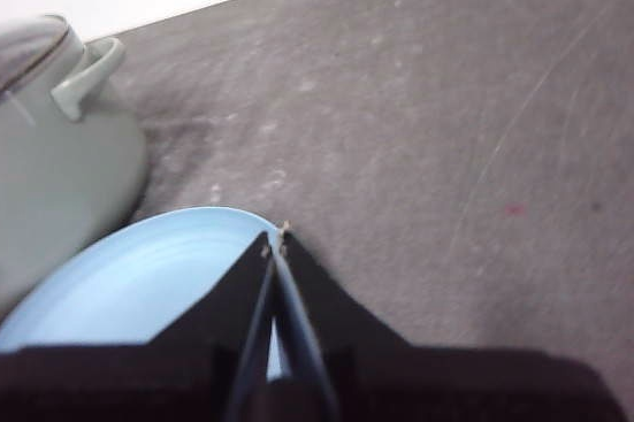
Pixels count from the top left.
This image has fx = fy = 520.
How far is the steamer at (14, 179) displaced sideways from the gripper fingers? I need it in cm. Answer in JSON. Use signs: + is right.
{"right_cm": -15.5}

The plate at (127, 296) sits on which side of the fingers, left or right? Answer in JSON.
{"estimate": "left"}

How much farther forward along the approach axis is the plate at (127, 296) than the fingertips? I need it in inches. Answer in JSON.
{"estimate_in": 6.1}

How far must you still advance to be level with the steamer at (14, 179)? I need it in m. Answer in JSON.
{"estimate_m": 0.168}

